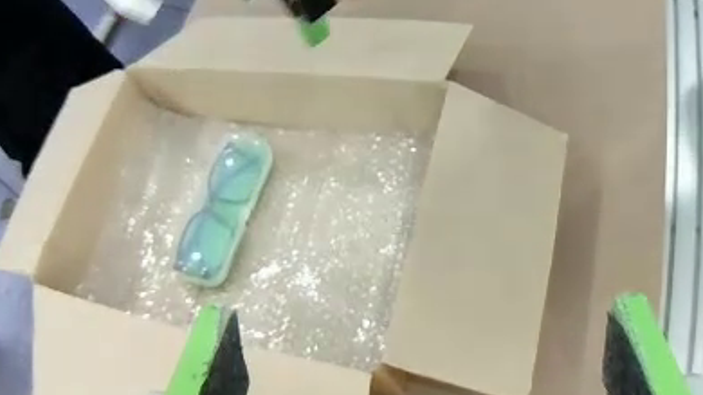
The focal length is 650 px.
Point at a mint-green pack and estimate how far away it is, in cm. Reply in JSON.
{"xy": [222, 210], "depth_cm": 61.7}
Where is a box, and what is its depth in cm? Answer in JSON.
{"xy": [489, 237], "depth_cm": 49.8}
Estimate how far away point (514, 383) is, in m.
0.428
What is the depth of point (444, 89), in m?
0.576
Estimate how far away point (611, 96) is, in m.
0.640
